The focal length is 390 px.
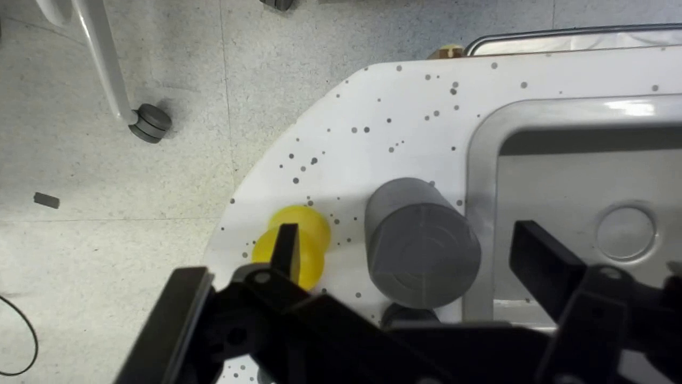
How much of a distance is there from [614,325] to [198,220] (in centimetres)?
81.1

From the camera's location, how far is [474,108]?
0.643 ft

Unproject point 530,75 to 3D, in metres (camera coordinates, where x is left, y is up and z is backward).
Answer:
(-0.092, 0.057, -0.192)

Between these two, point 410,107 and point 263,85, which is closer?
point 410,107

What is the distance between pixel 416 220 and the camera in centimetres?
15.0

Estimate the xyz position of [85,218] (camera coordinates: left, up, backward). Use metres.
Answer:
(0.545, -0.056, -0.836)

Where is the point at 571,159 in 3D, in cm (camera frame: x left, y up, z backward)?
(-15.0, 2.1, -25.5)

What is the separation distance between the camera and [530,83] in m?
0.19

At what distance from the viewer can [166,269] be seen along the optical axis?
2.770ft

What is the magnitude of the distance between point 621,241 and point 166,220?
784mm

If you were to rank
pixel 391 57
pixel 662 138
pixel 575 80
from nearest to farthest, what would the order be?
pixel 575 80, pixel 662 138, pixel 391 57

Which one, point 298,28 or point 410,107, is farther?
point 298,28

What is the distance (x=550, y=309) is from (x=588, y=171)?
16.4cm

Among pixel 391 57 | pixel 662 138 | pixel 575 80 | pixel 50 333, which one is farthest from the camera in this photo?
pixel 50 333

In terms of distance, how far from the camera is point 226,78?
0.76 metres

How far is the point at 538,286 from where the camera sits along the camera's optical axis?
14.1cm

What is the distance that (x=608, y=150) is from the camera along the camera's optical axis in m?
0.25

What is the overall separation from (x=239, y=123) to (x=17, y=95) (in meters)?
0.46

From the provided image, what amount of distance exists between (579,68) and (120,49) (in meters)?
0.82

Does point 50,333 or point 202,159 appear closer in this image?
point 202,159

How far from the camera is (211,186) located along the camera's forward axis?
800 mm

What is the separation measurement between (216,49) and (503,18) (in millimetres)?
537

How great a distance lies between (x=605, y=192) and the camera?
263 mm
